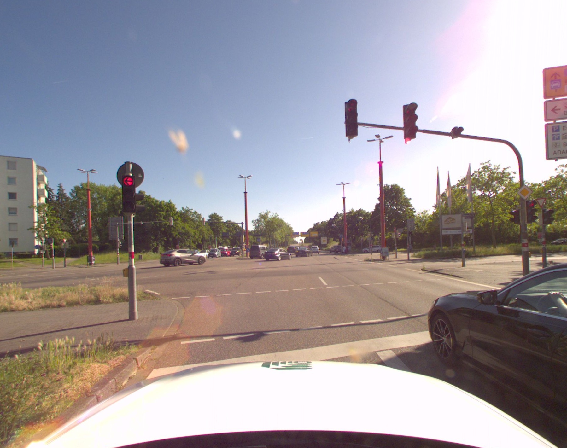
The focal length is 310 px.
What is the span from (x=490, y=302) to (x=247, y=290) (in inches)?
350

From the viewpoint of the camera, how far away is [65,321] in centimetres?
671

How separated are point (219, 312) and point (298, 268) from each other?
13.5 metres

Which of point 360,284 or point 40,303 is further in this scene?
point 360,284

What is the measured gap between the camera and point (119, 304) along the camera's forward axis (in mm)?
8823

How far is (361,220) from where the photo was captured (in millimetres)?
72367

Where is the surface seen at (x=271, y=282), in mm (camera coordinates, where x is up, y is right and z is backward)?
(-2560, -505, -13426)

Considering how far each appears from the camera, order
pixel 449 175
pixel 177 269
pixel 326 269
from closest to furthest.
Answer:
pixel 326 269 → pixel 177 269 → pixel 449 175

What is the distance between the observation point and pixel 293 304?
26.8 ft

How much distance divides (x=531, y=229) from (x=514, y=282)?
92.0m

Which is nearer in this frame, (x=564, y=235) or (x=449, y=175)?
(x=449, y=175)

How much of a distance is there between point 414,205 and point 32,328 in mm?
68349

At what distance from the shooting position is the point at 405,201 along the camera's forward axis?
68713 millimetres

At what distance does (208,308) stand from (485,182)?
38905 mm

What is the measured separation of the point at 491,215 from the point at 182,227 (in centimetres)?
6085

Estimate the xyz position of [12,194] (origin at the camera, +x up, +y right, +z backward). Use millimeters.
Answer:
(5346, -51596, -58640)

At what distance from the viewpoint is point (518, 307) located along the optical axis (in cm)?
272

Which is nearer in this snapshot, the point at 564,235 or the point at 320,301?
the point at 320,301

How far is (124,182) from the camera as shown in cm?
665

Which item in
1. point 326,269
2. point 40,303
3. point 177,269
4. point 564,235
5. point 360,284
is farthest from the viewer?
point 564,235

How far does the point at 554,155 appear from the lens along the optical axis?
9860 mm

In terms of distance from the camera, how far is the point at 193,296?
9.96 metres

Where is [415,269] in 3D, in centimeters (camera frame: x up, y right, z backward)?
(-276, 807, -1850)
